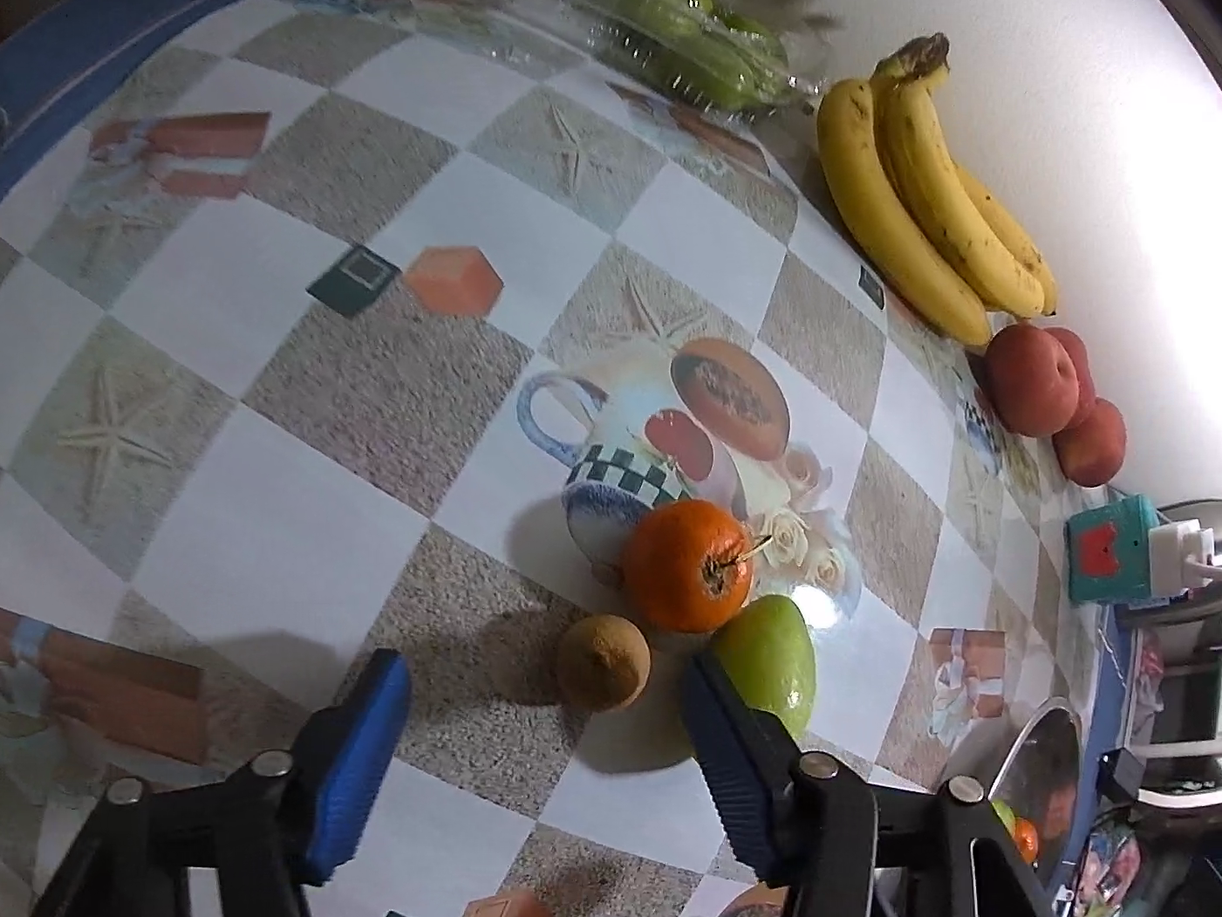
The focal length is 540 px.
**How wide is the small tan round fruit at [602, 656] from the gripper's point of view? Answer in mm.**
Around 25 mm, I'd say.

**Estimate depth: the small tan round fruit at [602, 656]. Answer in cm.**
13.0 cm.

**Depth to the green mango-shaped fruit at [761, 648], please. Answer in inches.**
It's 5.3 in away.

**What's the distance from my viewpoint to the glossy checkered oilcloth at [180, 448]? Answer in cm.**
Maybe 12.8 cm.

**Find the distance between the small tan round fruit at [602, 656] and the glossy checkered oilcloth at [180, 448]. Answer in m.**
Somewhere around 0.130 m.

